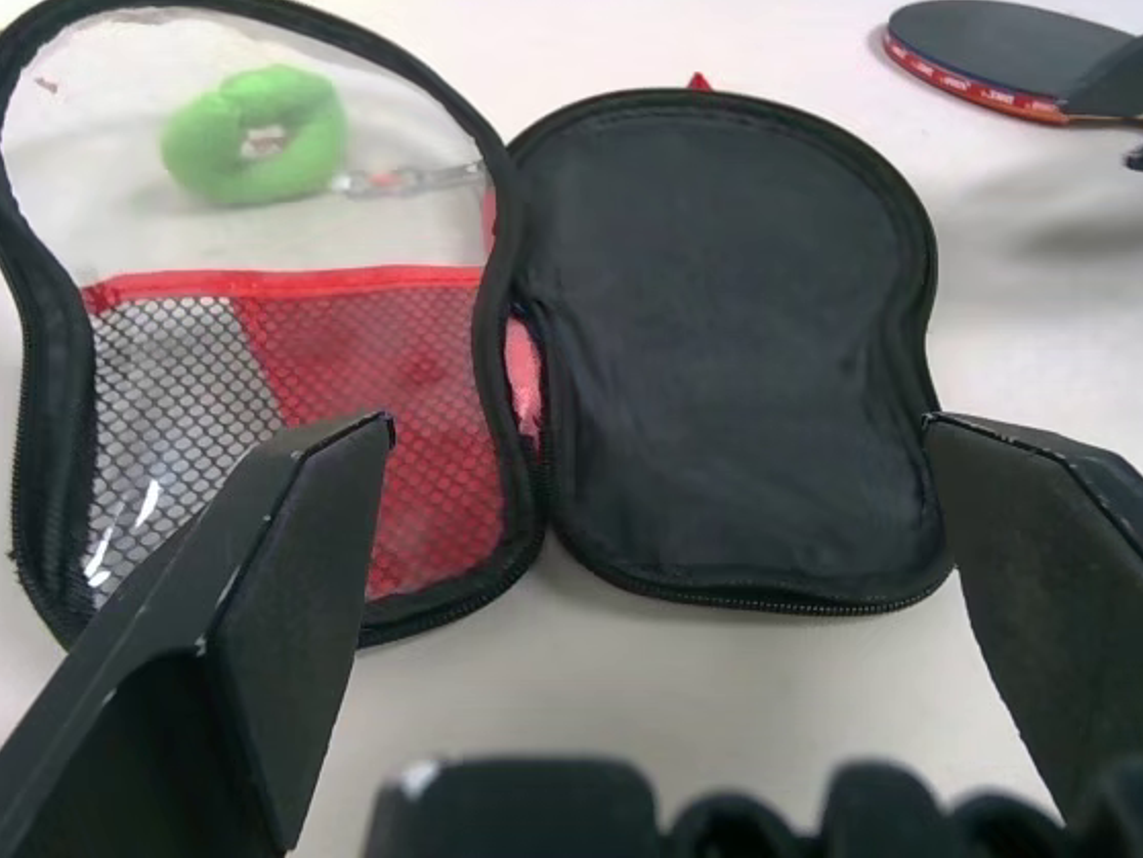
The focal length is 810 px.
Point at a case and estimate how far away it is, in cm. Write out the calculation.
Position in the image: (255, 224)
Edges: (23, 321), (935, 279)
Size in pixels = sqrt((935 - 23)^2 + (321 - 279)^2) = 913 px
Physical size ≈ 26.0 cm
Distance = focal length * physical size / size in pixels = 810 * 26.0 / 913 = 23.1 cm
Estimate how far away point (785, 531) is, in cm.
19.9
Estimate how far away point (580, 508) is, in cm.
19.6
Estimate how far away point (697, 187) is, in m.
0.300
